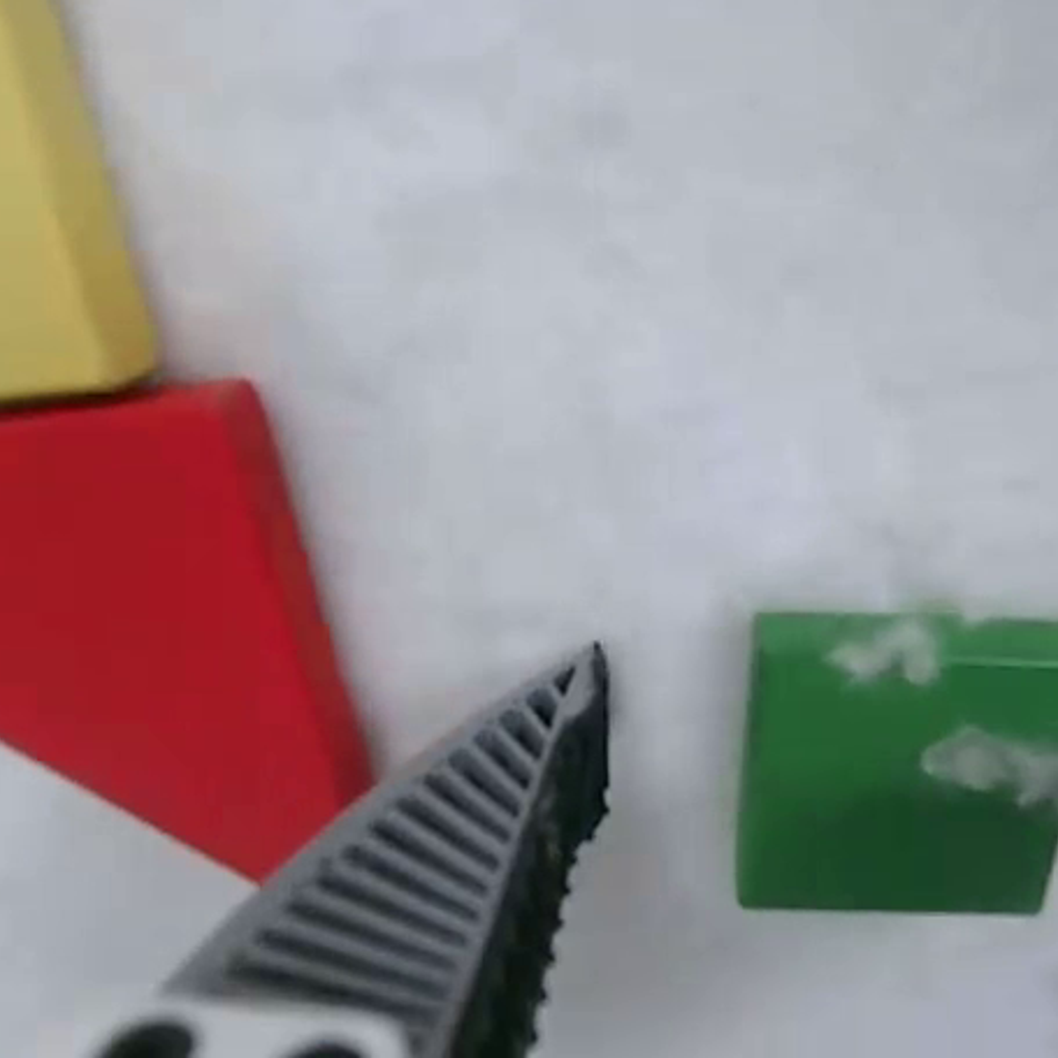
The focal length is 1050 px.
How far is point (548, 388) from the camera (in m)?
0.105
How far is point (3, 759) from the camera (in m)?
0.127
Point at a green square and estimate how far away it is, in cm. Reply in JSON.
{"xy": [912, 762], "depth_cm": 11.1}
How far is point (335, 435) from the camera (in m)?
0.108
